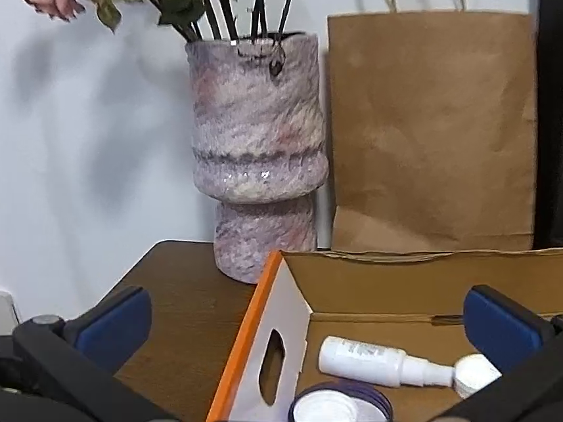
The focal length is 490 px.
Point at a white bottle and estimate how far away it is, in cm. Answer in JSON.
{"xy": [371, 363], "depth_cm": 32.6}
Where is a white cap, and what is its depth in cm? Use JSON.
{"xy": [320, 407], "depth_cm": 29.2}
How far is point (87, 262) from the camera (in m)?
0.666
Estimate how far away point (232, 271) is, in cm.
49.2
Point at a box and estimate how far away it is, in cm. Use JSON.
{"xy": [397, 300], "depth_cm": 41.0}
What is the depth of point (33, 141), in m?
0.622
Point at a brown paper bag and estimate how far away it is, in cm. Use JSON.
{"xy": [429, 93], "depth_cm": 45.6}
